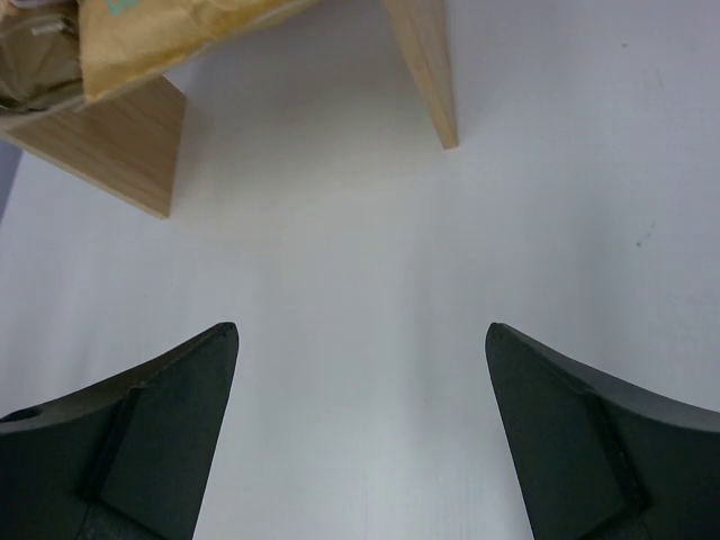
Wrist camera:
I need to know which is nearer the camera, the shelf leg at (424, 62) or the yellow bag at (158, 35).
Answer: The yellow bag
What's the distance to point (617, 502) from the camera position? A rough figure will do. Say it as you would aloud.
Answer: Seventy-three millimetres
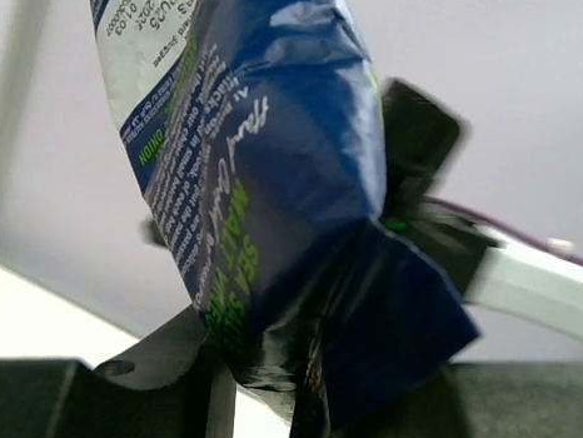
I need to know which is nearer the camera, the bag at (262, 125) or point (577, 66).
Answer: The bag at (262, 125)
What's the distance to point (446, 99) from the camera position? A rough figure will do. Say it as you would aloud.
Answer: Six hundred sixty-one millimetres
